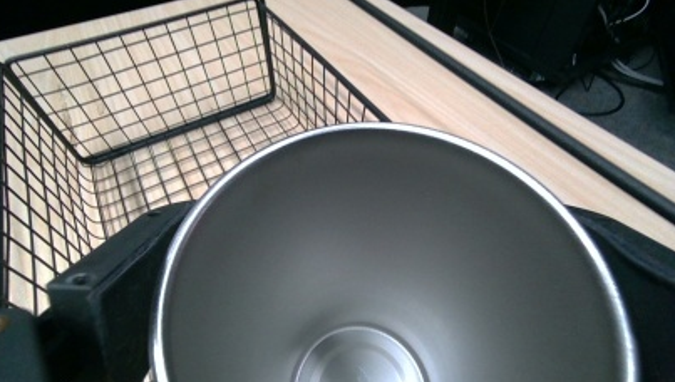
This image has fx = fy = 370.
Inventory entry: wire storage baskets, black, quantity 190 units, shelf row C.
Input: The point at (451, 171) is it farther from camera than the tabletop at (414, 79)?
Output: No
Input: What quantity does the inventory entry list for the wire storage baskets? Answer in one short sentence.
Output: The entry lists 190 units.
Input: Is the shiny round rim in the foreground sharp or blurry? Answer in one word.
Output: Sharp
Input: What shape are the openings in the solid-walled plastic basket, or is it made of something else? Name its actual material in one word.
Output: Wire
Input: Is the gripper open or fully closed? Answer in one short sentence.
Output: The gripper is open, with its black fingers spread wide apart.
